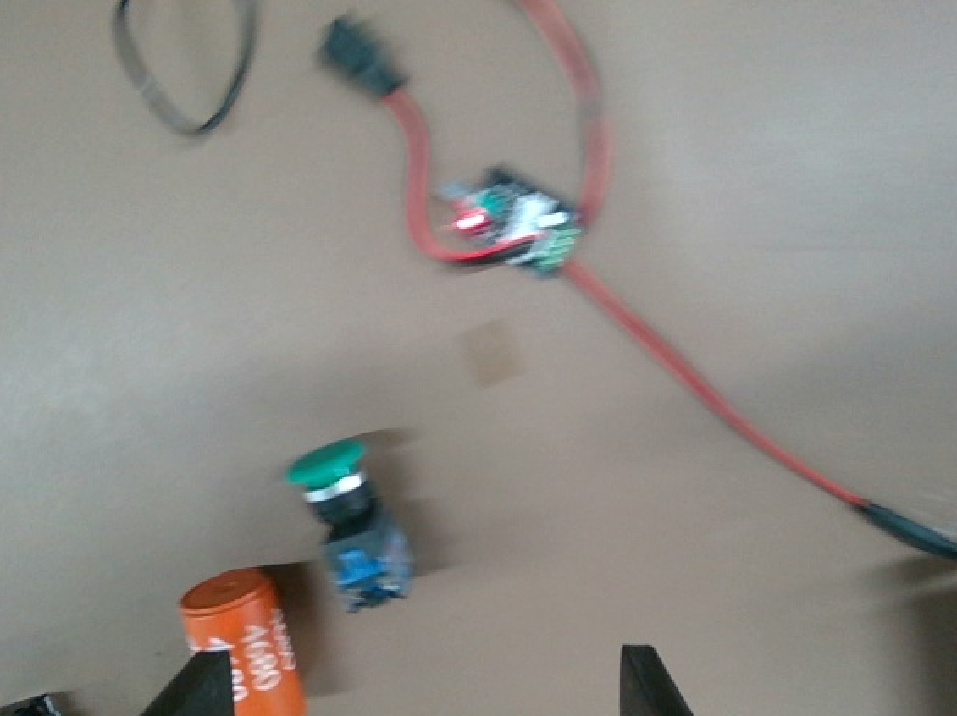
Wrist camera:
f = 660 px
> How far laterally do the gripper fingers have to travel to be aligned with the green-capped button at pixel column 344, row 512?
Left: 5.0 cm
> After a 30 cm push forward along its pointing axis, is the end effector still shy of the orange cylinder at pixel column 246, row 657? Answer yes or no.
No
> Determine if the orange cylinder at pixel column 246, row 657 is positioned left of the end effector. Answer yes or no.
Yes
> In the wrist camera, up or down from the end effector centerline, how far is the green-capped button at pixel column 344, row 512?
Up: 0.3 cm
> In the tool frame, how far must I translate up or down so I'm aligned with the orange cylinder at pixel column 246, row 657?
Down: 7.1 cm
